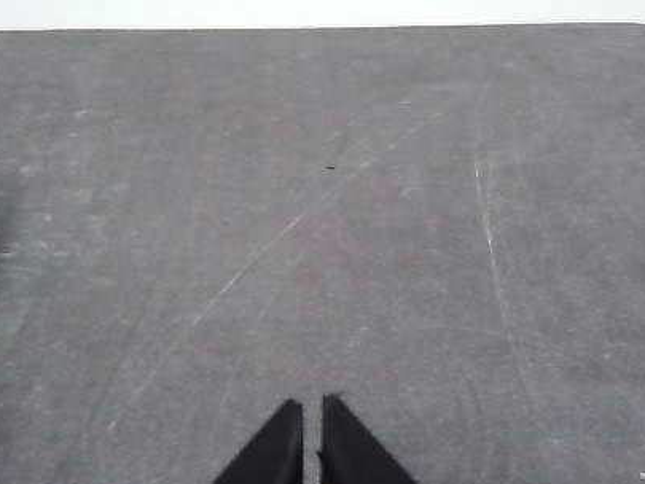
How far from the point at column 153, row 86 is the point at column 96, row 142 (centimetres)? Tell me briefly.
Roughly 10.2 cm in a straight line.

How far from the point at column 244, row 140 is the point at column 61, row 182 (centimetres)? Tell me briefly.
Roughly 12.2 cm in a straight line.

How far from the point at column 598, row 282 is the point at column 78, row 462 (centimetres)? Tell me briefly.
Roughly 25.4 cm in a straight line.

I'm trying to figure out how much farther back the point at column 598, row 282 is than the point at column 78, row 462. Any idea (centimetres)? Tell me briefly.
by 10.3 cm

